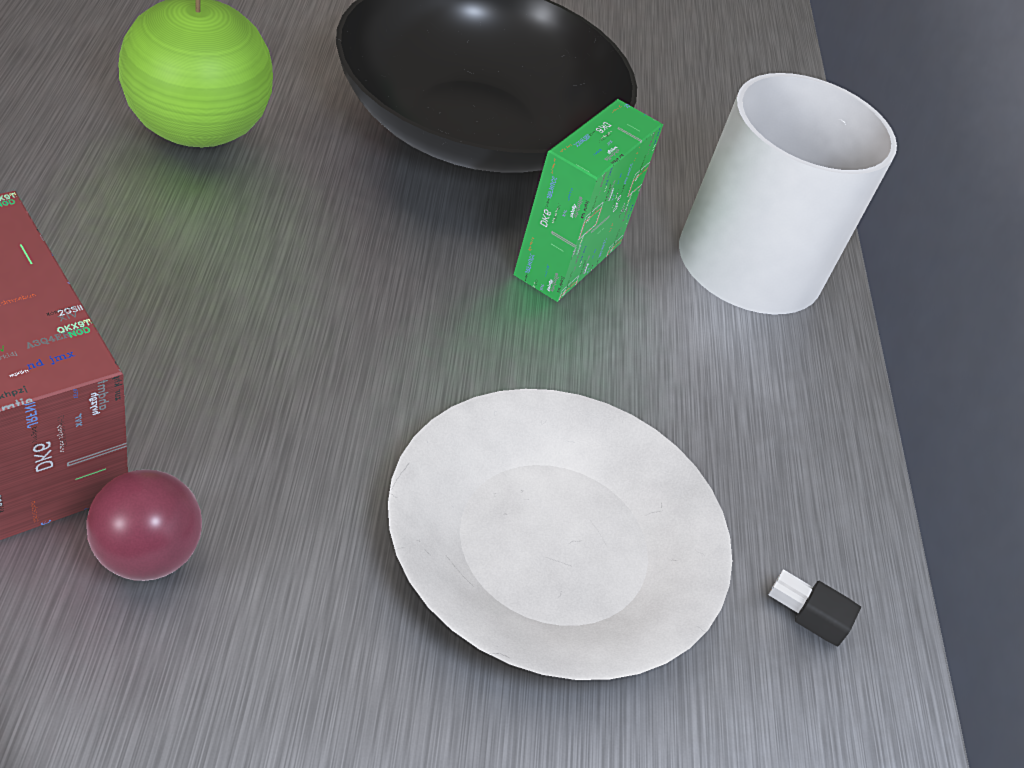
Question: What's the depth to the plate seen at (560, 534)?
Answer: 51.6cm

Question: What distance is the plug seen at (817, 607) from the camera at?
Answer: 50.5cm

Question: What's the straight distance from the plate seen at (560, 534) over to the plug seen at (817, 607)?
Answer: 11.4cm

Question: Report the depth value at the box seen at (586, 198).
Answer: 57.5cm

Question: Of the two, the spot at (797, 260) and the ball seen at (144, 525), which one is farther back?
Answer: the spot at (797, 260)

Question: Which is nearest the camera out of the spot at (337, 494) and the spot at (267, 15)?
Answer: the spot at (337, 494)

